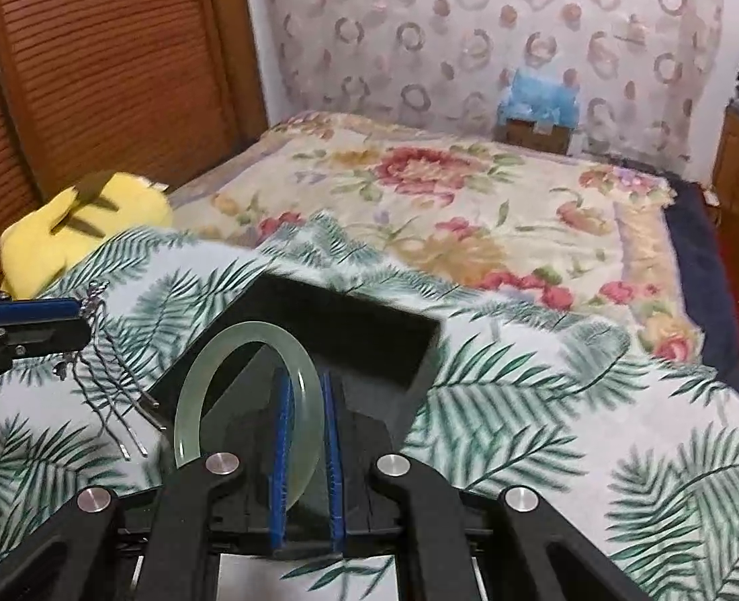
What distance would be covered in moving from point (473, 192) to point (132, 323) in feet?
2.962

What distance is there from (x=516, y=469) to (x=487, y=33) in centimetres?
193.7

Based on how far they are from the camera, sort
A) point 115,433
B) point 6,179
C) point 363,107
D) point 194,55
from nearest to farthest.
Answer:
point 115,433 < point 6,179 < point 194,55 < point 363,107

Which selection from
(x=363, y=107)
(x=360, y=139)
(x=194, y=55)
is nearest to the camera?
(x=194, y=55)

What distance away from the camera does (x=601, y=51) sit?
139.6 centimetres

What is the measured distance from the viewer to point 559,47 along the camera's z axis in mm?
1481

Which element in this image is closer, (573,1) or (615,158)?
(573,1)

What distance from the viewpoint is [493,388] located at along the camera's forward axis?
0.861ft

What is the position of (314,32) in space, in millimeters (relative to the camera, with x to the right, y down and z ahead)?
(-238, -1383, 1811)

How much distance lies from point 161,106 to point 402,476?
120.5 cm

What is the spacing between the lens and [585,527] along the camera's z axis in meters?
0.186

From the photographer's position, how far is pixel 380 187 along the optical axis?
105.8cm

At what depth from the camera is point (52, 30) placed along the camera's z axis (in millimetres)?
566

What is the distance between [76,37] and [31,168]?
0.336 m

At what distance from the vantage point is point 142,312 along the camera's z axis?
331mm

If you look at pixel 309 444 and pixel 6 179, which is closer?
pixel 309 444

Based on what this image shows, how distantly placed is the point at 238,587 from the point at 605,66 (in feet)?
6.845

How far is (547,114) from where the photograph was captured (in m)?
1.604

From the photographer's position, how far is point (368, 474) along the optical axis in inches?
3.24

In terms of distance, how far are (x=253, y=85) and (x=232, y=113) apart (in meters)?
0.915

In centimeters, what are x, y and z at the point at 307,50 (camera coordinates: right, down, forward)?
(-29.0, -132.3, 189.7)

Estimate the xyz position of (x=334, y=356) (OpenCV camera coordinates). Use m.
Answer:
(-0.024, 0.038, 0.280)

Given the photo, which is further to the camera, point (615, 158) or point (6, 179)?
point (615, 158)
